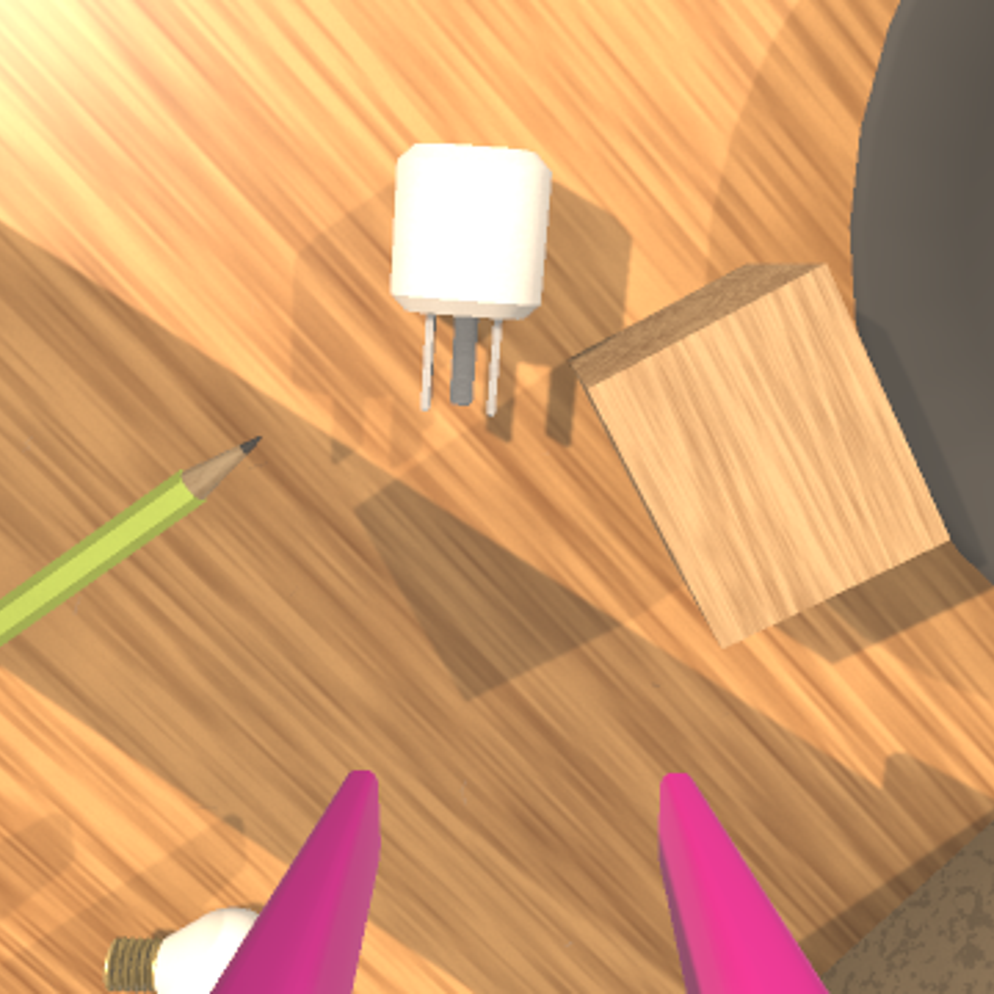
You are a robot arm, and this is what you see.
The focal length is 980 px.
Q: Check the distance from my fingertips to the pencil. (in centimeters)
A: roughly 13.0 centimetres
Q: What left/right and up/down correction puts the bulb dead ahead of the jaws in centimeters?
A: left by 7.7 centimetres, down by 8.5 centimetres
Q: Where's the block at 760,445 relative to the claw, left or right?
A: right
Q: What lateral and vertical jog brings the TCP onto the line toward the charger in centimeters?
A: left by 0.9 centimetres, up by 7.2 centimetres
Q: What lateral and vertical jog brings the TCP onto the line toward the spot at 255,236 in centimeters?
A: left by 5.6 centimetres, up by 7.3 centimetres
